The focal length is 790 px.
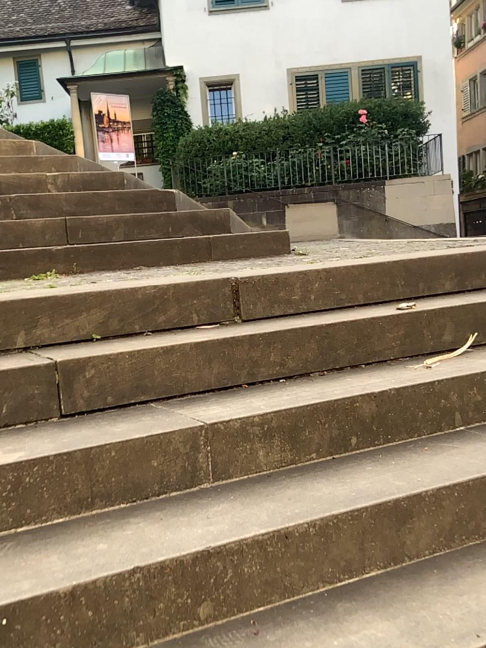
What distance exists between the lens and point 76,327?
2.26 m

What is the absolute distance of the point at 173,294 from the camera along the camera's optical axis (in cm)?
247

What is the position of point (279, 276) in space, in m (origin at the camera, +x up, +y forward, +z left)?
(0.17, 2.71, -0.13)

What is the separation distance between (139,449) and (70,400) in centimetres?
33

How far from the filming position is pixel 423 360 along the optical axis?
7.75 ft

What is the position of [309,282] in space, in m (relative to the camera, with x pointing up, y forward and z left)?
(0.14, 2.70, -0.23)

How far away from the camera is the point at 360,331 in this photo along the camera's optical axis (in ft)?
8.05

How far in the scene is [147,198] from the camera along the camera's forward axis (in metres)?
4.71

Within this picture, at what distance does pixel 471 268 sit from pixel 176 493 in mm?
1661

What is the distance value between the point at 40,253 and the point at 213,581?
8.74 ft

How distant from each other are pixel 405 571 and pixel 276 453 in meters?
0.42

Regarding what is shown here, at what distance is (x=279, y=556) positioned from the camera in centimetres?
152

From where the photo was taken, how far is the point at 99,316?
2310 mm

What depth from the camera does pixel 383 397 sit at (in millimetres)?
2079

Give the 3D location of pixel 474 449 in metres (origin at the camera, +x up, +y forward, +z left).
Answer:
(-0.31, 1.98, -0.58)

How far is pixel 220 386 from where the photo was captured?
218cm
